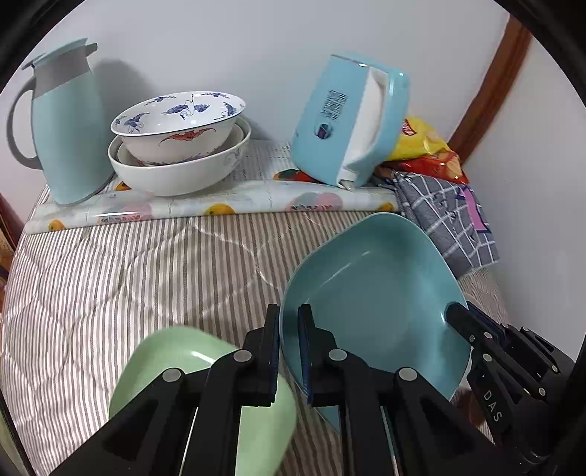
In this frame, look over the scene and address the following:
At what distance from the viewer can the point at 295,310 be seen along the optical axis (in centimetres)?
12.1

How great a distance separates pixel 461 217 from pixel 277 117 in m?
0.395

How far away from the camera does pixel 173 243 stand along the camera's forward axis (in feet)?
0.780

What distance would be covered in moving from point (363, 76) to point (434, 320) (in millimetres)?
283

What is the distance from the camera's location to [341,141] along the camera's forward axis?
291 millimetres

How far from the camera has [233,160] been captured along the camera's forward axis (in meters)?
0.250

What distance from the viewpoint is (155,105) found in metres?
0.266

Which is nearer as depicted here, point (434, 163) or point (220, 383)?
point (220, 383)

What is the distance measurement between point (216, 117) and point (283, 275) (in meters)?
0.256

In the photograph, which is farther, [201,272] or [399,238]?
[201,272]

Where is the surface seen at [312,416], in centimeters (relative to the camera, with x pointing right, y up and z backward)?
(1.9, -16.4, -16.5)

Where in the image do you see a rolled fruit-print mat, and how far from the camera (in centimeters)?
(216, 208), 26.0 centimeters

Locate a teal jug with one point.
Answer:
(64, 124)

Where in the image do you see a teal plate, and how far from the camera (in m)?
(370, 292), 0.148 m

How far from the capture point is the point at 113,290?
18.6 centimetres

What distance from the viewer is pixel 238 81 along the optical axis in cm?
31.1

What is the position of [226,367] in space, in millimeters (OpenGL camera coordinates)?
(-23, -45, -68)

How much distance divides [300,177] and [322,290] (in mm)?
252

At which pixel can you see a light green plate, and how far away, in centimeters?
[172,362], 15.6 centimeters

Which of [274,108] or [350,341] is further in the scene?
[274,108]

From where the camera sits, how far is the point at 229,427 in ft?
0.144
